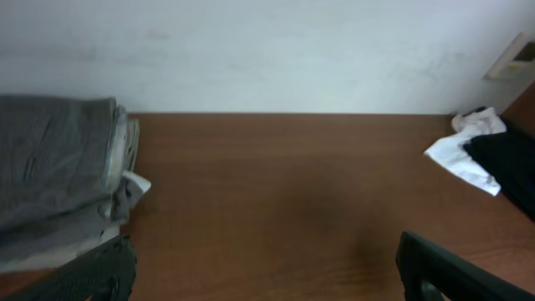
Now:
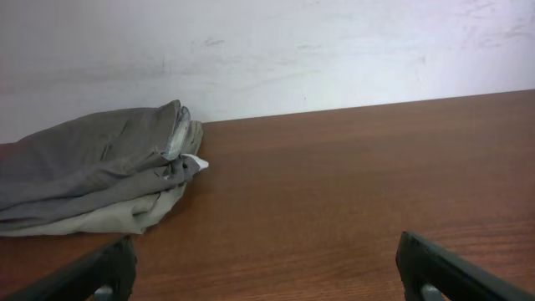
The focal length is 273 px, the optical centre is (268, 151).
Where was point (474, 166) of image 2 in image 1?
[373, 197]
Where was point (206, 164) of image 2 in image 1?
[148, 185]
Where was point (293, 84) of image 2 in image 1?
[238, 87]
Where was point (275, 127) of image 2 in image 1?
[216, 130]
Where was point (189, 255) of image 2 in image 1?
[137, 290]
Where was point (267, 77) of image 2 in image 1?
[212, 77]
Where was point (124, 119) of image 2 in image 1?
[45, 116]
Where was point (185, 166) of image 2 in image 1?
[128, 194]
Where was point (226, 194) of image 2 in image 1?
[169, 217]
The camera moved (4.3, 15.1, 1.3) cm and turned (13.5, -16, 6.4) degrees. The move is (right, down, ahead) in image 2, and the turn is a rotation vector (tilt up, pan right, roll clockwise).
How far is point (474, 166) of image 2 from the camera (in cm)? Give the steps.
Match in image 1: (373, 197)
Lens distortion: small
Corrected for the turn = (373, 197) rotated by (-13.5, 16, -6.4) degrees = (497, 262)
Parallax in y = 262 − 166 = 96 px
Pixels from centre = 262 − 151 = 111 px
Depth = (focal length × move down − pixels from centre × move ahead) ÷ parallax = (273 × 15.1 − 111 × 1.3) ÷ 96 = (4122.3 − 144.3) ÷ 96 = 3978 ÷ 96 = 41.4 cm
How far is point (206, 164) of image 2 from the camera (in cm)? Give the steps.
Match in image 1: (148, 185)
Lens distortion: small
Corrected for the turn = (148, 185) rotated by (-13.5, 16, -6.4) degrees = (234, 258)
Parallax in y = 258 − 164 = 94 px
Pixels from centre = 258 − 151 = 107 px
Depth = (focal length × move down − pixels from centre × move ahead) ÷ parallax = (273 × 15.1 − 107 × 1.3) ÷ 94 = (4122.3 − 139.1) ÷ 94 = 3983.2 ÷ 94 = 42.4 cm
